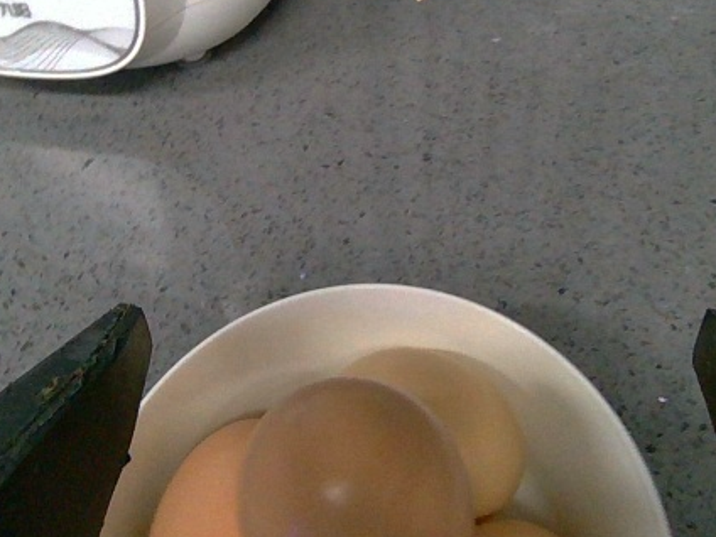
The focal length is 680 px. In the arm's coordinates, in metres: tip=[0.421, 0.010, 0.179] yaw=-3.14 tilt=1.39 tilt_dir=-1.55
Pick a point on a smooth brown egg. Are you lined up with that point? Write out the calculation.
Smooth brown egg: at (353, 480)
Where the gripper would land if it went straight down: (413, 394)
Offset right in the image: about -0.010 m
Offset up in the image: about -0.014 m
Image right, in the arm's axes = (cos(yaw), sin(yaw)) = (cos(-3.14), sin(-3.14)) = (-1.000, -0.002)
Image up, in the arm's axes = (-sin(yaw), cos(yaw)) = (0.002, -1.000)
Move = offset right * image right + offset up * image up = -0.010 * (-1.000, -0.002) + (-0.014) * (0.002, -1.000) = (0.010, 0.014) m
Goal = tip + move = (0.421, 0.010) + (0.010, 0.014) = (0.431, 0.024) m
Distance to move = sqrt(0.010^2 + 0.014^2) = 0.017 m
Lined up (within 0.02 m)? 0.017 < 0.02, so yes
